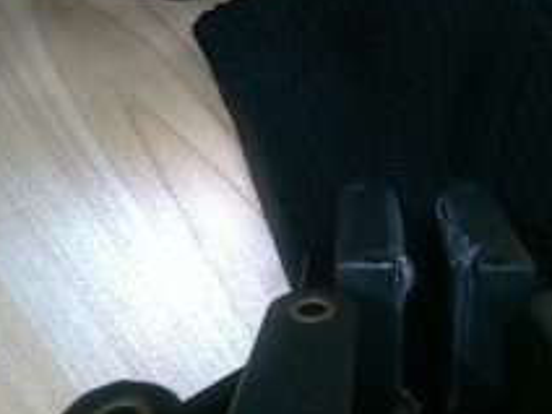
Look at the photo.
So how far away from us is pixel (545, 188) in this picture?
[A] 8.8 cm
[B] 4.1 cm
A
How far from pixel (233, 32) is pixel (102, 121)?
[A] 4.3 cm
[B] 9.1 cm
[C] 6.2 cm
A
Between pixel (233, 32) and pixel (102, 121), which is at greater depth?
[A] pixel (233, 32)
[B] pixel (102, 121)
B
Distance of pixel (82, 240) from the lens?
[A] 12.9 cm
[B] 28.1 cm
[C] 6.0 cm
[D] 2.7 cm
A
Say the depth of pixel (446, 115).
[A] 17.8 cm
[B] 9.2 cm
B
